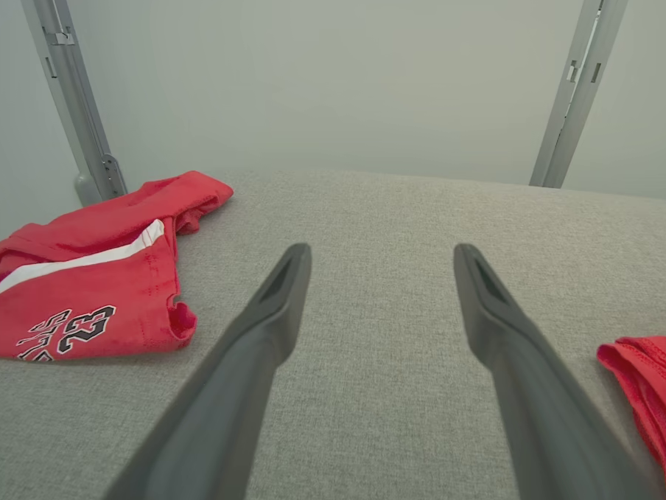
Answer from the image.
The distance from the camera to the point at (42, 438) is 204 millimeters.
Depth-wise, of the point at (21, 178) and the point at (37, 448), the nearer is the point at (37, 448).
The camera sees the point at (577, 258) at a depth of 306 millimeters.
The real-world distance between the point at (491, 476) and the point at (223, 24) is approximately 792 millimeters.
